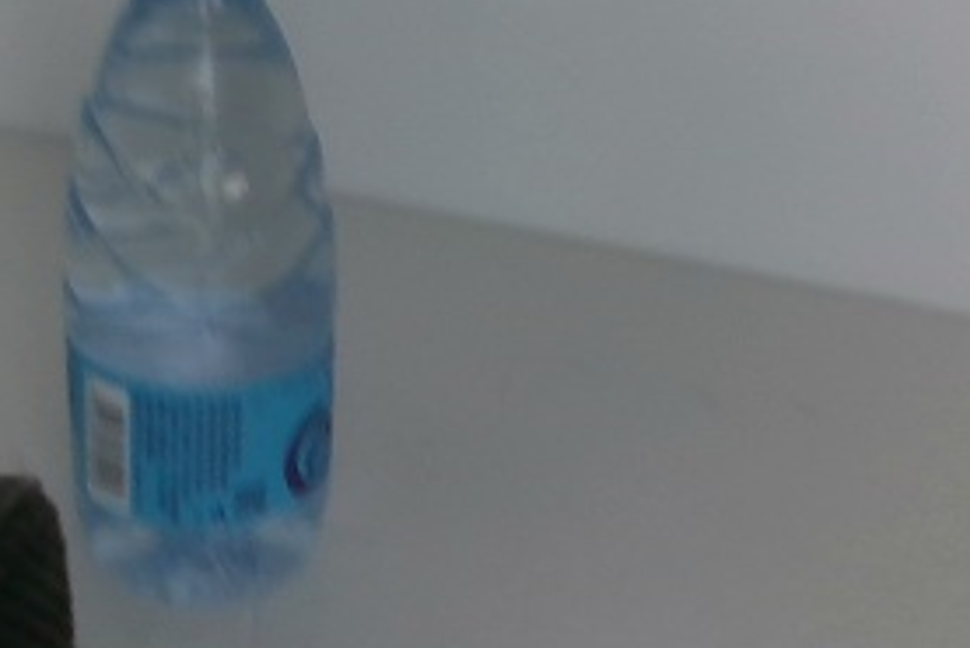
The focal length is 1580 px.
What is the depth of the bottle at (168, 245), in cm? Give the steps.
Actual size ≈ 6.1 cm
Opposite edges: (68, 245), (330, 245)
Size in pixels = 330 - 68 = 262 px
Distance from the camera = focal length × actual size / size in pixels = 1580 × 6.1 / 262 = 36.8 cm
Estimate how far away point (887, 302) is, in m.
0.57
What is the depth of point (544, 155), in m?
0.59
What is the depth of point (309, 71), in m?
0.60
